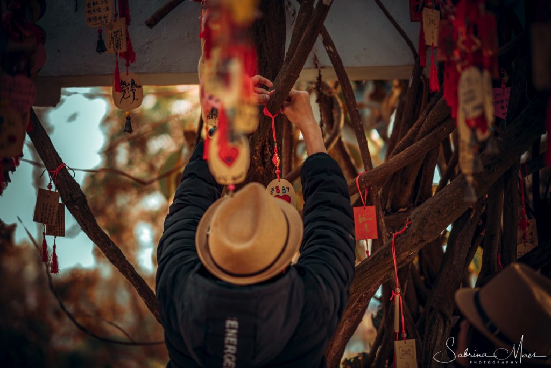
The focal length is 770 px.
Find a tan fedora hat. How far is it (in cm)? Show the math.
Pixel: (248, 235)
Opposite edges: (199, 254), (299, 216)
Apparent size = √((299 − 199)² + (254 − 216)²) = 107 px
True size ≈ 23.1 cm
Depth = focal length × true size ÷ apparent size = 770 × 23.1 ÷ 107 = 166.2 cm
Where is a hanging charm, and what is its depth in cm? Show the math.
Pixel: (525, 225)
Opposite edges: (522, 164), (525, 252)
Apparent size = √((525 − 522)² + (252 − 164)²) = 88 px
True size ≈ 29.4 cm
Depth = focal length × true size ÷ apparent size = 770 × 29.4 ÷ 88 = 257.2 cm
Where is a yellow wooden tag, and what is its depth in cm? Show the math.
Pixel: (228, 160)
Opposite edges: (217, 131), (230, 184)
Apparent size = √((230 − 217)² + (184 − 131)²) = 55 px
True size ≈ 11.2 cm
Depth = focal length × true size ÷ apparent size = 770 × 11.2 ÷ 55 = 156.8 cm
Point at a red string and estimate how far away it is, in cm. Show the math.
Pixel: (395, 272)
Opposite edges: (396, 339), (405, 220)
Apparent size = √((405 − 396)² + (339 − 220)²) = 119 px
True size ≈ 32.8 cm
Depth = focal length × true size ÷ apparent size = 770 × 32.8 ÷ 119 = 212.2 cm
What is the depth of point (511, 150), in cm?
204.5
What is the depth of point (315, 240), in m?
1.802
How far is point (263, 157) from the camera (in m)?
2.188
